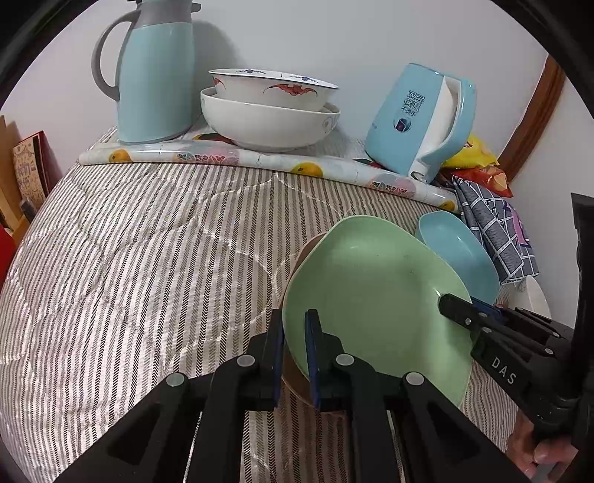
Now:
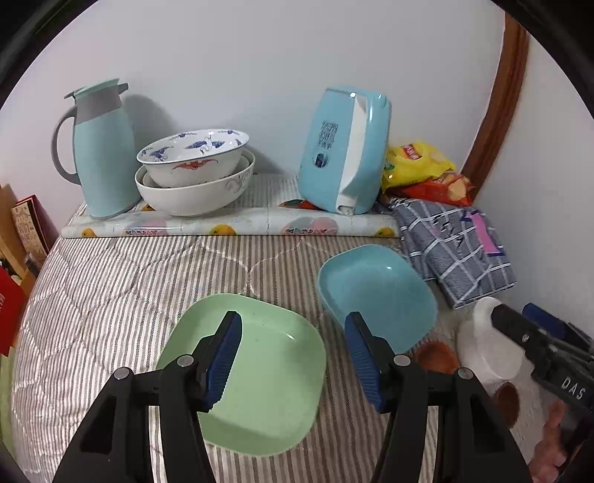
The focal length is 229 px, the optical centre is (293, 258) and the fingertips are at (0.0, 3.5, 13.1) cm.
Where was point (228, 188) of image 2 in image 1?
[324, 125]
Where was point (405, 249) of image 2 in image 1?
[465, 223]
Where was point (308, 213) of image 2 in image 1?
[386, 171]
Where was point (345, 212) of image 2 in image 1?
[418, 178]
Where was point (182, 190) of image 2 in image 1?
[278, 111]
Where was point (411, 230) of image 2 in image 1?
[472, 207]
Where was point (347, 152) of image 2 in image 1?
[429, 124]
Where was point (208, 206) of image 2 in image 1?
[296, 140]
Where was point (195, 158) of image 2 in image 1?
[300, 82]
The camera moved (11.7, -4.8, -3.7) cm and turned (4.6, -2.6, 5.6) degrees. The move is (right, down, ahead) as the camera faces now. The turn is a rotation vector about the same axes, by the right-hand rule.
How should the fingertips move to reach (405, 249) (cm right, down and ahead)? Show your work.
In image 1: (465, 223)
Lens distortion: too large to triangulate
Depth ~ 32.2 cm
Right of the camera ~ 17.4 cm
Down from the camera ~ -1.4 cm
From the fingertips = (right, down, depth) - fingertips = (17.4, -1.4, 32.2) - (0.0, 3.5, 13.1) = (17.4, -4.9, 19.1) cm
Between the fingers? no
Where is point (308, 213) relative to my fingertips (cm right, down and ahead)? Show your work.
In image 1: (386, 171)
Lens distortion: too large to triangulate
Depth ~ 33.4 cm
Right of the camera ~ 2.3 cm
Down from the camera ~ -6.7 cm
From the fingertips = (right, down, depth) - fingertips = (2.3, -6.7, 33.4) - (0.0, 3.5, 13.1) = (2.3, -10.2, 20.3) cm
Between the fingers? no
